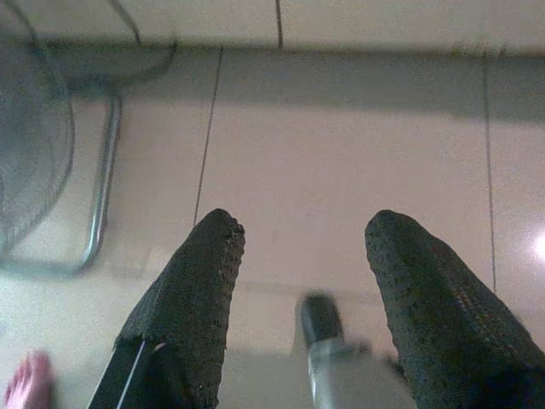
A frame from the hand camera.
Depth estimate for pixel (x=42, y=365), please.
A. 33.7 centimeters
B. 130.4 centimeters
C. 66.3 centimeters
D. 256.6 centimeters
C. 66.3 centimeters
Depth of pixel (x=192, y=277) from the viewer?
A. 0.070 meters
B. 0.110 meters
A. 0.070 meters
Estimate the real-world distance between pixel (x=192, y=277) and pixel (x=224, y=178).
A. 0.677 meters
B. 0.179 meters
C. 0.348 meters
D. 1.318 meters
A. 0.677 meters
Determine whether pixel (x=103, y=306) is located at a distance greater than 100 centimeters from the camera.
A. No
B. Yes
A. No
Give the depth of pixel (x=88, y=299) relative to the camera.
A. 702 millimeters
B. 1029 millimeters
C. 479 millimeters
A. 702 millimeters
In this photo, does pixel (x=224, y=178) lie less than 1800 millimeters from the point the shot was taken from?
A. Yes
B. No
A. Yes
